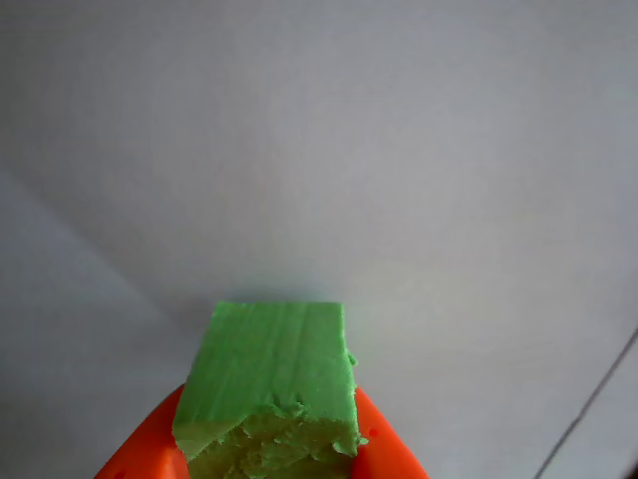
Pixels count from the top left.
In this image, the depth of the spot at (52,68) is roughly 76 mm.
As the crow flies, the spot at (630,85) to the block at (270,383) is 108 mm.
In this image, the depth of the spot at (210,227) is roughly 91 mm.
The scene depth at the block at (270,383) is 69 mm.
